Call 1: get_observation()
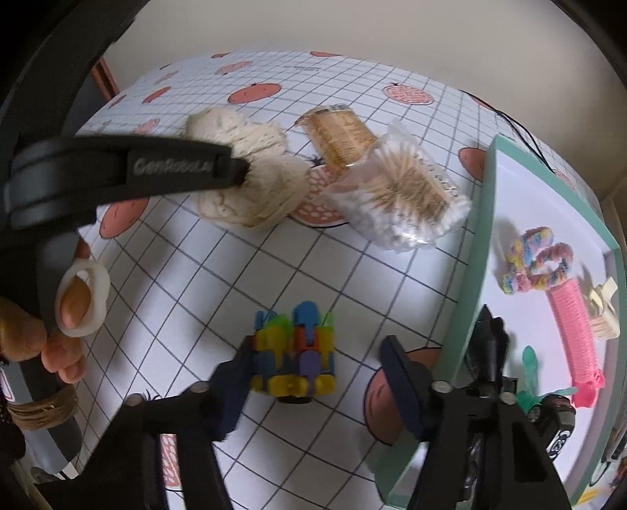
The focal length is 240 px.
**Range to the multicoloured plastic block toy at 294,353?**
9.9 centimeters from the camera.

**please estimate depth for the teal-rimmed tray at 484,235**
Around 12.4 centimeters.

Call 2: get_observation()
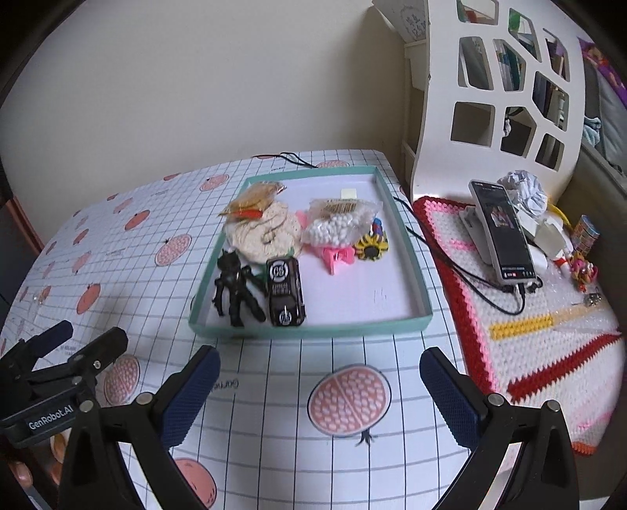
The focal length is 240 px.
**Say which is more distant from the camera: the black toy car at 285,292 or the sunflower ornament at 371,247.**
Probably the sunflower ornament.

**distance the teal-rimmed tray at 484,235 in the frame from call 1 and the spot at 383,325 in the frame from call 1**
It comes to 8.6 centimeters.

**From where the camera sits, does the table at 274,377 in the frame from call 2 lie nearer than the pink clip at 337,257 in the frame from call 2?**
yes

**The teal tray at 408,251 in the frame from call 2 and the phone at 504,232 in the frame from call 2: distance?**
I'd say 15.7 centimeters.

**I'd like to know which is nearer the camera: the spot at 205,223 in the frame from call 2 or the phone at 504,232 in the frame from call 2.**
The phone at 504,232 in the frame from call 2 is in front.

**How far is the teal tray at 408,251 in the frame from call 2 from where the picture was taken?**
The camera is 26.2 centimeters from the teal tray at 408,251 in the frame from call 2.

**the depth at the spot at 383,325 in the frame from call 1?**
Around 12.9 centimeters.

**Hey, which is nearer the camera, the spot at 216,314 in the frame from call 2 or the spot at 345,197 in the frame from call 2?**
Pretty sure it's the spot at 216,314 in the frame from call 2.

